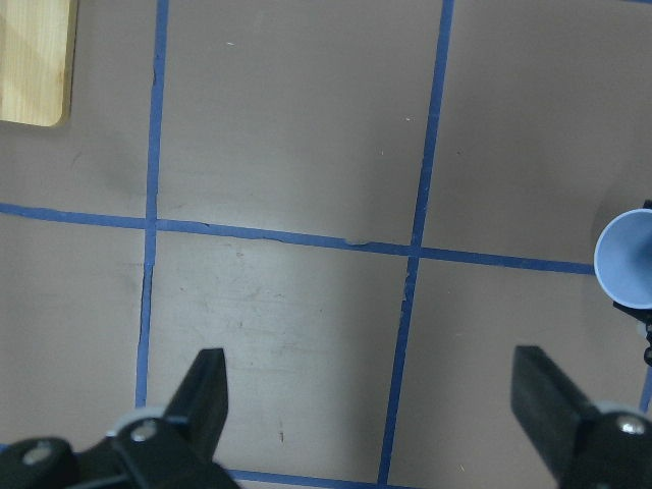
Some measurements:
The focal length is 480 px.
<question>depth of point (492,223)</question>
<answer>42.7 cm</answer>
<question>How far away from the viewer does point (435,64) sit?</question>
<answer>40.7 cm</answer>
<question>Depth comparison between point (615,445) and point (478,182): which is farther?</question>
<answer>Point (478,182)</answer>
